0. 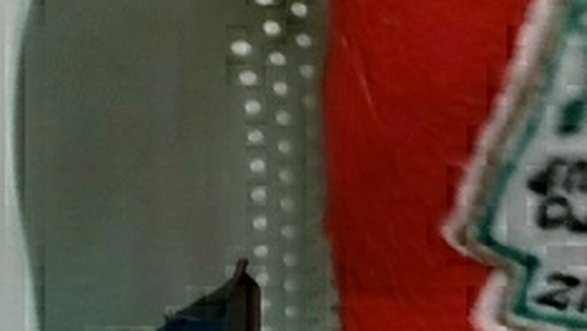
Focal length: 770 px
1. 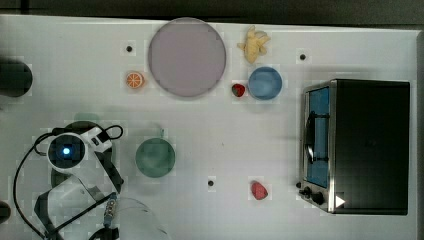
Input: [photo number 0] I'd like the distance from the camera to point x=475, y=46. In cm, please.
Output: 12.2 centimeters.
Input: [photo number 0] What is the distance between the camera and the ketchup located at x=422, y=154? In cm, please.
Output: 13.2 centimeters.
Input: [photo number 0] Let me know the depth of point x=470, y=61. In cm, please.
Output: 12.3 centimeters.
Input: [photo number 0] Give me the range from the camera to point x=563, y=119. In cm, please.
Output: 12.4 centimeters.
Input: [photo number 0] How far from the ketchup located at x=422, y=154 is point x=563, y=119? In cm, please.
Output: 2.3 centimeters.
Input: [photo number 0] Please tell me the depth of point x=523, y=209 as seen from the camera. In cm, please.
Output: 13.0 centimeters.
